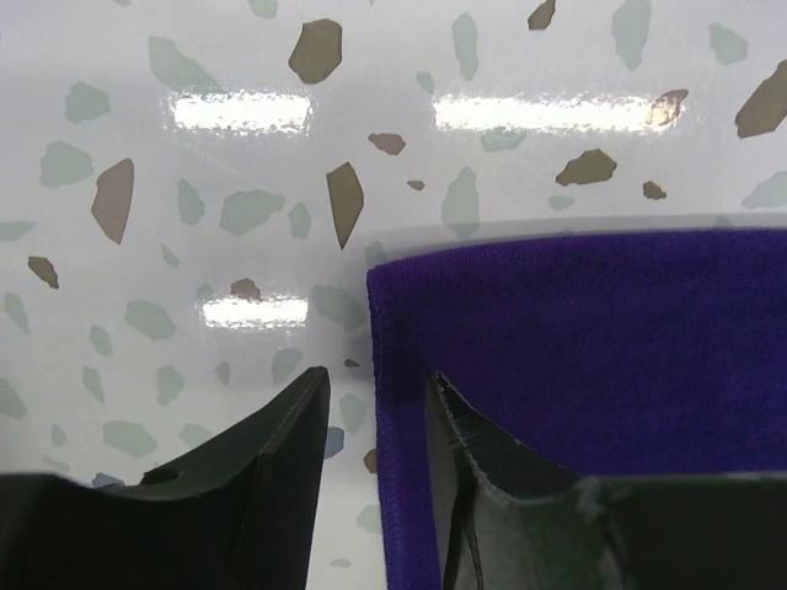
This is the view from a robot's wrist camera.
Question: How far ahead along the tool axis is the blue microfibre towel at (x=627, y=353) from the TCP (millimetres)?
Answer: Along the gripper's pointing direction, the blue microfibre towel at (x=627, y=353) lies ahead of the fingertips by 17 millimetres.

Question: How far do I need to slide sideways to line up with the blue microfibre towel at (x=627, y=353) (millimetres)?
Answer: Measured sideways from the fingers, the position of the blue microfibre towel at (x=627, y=353) is 88 millimetres right.

